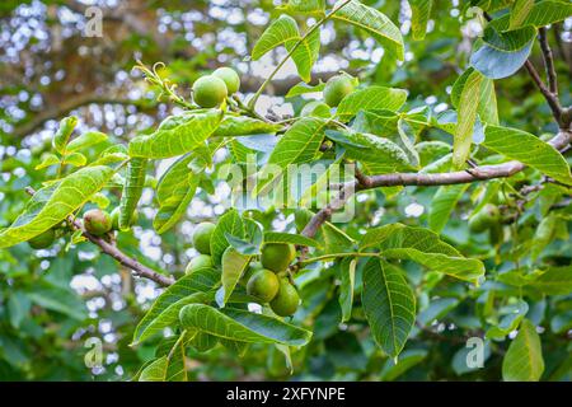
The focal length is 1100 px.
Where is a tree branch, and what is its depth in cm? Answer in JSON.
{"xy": [117, 253], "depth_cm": 128.2}
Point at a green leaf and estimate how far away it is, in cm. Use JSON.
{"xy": [242, 326], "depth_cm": 108.0}
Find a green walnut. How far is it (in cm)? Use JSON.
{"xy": [285, 299], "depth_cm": 116.8}
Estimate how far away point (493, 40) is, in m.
1.122
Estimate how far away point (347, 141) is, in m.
1.133
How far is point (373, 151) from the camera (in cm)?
113.3
